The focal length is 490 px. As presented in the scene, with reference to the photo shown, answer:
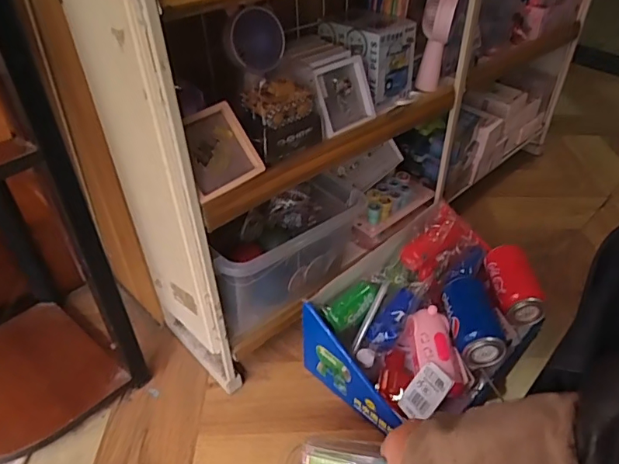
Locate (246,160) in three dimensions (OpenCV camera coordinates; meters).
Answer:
(-0.070, -0.081, 0.563)

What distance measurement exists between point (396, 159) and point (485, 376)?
39.2 centimetres

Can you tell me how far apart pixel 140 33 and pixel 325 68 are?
26.1 cm

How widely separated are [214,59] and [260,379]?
46.2cm

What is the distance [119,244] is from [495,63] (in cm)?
68.7

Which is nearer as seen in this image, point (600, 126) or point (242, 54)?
point (242, 54)

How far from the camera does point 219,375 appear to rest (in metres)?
0.75

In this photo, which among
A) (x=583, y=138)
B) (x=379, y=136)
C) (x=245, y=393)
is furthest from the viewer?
(x=583, y=138)

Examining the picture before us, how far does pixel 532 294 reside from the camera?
67.7 centimetres

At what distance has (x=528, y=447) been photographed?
328 mm

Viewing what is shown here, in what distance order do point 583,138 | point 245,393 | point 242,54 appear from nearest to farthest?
point 242,54
point 245,393
point 583,138

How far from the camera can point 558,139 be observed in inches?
50.81

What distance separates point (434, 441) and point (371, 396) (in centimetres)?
27.0

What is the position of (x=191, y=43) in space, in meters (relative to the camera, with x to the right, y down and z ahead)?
(-0.145, -0.233, 0.623)

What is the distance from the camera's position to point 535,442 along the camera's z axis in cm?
32.6

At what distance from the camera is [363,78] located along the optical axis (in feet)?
2.17

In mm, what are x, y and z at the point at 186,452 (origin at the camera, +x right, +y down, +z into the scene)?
(-163, 294, 669)

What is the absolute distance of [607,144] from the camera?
49.09 inches

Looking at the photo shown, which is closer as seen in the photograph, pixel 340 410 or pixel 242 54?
pixel 242 54

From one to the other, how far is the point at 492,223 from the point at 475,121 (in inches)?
8.73

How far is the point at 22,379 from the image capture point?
2.364 ft

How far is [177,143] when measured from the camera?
47.0cm

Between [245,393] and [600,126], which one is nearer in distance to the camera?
[245,393]
